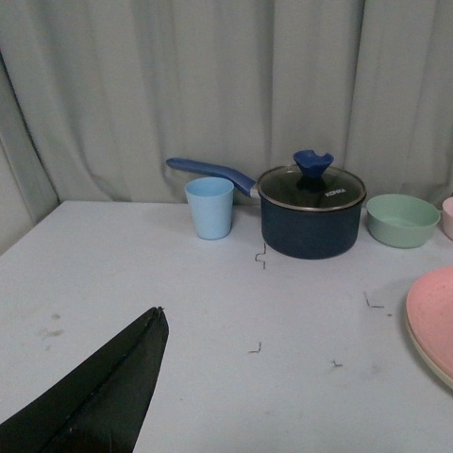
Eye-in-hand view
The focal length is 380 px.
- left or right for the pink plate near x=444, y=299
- right
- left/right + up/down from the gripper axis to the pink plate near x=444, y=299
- right by 8 inches and down by 10 inches
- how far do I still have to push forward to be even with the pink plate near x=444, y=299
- 11 inches
